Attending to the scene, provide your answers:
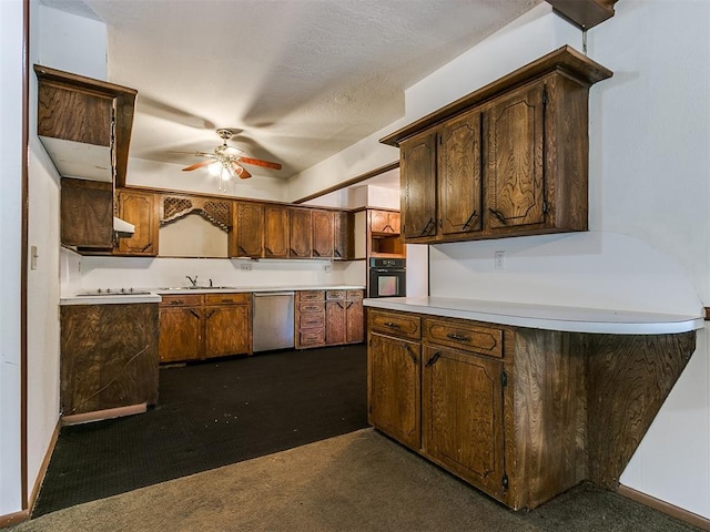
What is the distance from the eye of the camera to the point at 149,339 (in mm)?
3152

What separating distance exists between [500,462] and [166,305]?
410cm

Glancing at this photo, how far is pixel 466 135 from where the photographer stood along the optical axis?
7.75 feet

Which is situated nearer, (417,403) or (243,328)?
(417,403)

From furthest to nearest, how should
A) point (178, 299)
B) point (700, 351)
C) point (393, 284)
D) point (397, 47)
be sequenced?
point (393, 284)
point (178, 299)
point (397, 47)
point (700, 351)

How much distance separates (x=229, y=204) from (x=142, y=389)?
296cm

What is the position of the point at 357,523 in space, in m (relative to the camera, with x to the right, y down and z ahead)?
(0.01, 1.14, 1.69)

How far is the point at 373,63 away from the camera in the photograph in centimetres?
276

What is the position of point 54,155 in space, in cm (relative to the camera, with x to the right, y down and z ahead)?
(-186, -68, 238)

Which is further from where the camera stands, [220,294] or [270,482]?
[220,294]

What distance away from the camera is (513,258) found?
2.42 metres

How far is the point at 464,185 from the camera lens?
7.84 ft

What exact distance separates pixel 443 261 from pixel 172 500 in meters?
2.22

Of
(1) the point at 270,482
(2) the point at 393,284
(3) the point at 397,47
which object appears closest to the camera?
(1) the point at 270,482

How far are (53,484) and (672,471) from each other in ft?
10.0

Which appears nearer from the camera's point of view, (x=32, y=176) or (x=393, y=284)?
(x=32, y=176)

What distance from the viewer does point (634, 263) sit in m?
1.86

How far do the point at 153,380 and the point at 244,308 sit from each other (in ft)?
6.49

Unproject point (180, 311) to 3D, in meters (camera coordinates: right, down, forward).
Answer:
(-2.13, 0.56, 4.68)

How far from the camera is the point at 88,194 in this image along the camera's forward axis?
10.0 feet

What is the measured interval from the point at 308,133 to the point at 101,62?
2067 mm

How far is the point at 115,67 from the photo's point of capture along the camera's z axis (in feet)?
9.23

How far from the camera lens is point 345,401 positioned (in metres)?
3.27
